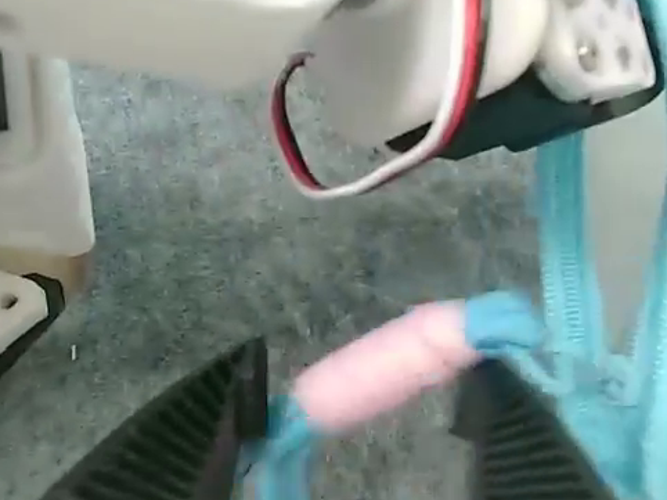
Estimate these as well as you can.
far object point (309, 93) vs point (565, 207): point (309, 93)
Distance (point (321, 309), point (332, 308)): 4 mm
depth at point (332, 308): 222 mm
